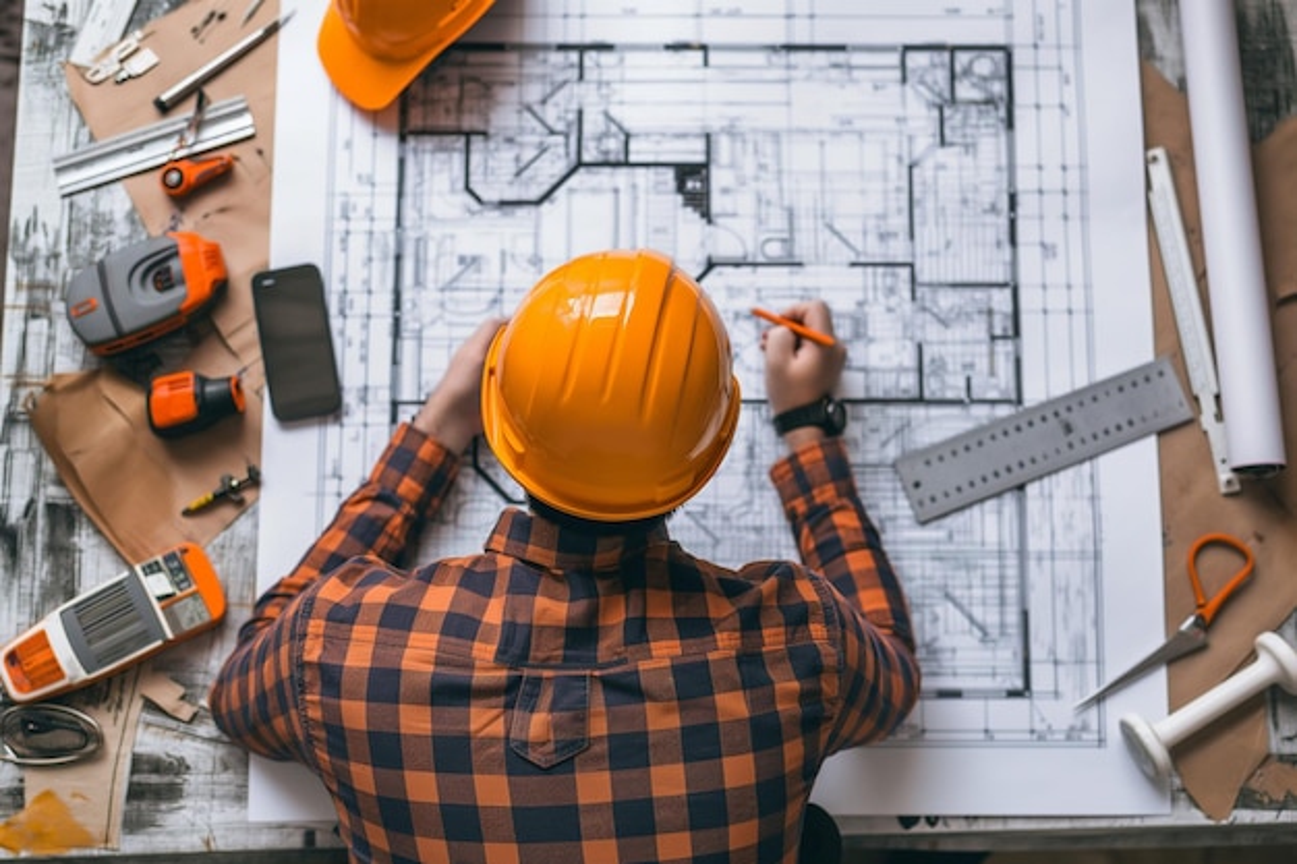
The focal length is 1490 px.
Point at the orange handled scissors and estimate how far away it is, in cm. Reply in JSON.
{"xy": [1192, 622], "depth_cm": 153.7}
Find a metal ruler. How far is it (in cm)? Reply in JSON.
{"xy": [1190, 313], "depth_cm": 157.9}
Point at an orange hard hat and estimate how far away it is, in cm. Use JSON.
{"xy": [612, 388], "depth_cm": 120.2}
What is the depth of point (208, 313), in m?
1.581
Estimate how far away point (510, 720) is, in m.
1.243
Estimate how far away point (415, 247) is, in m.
1.589
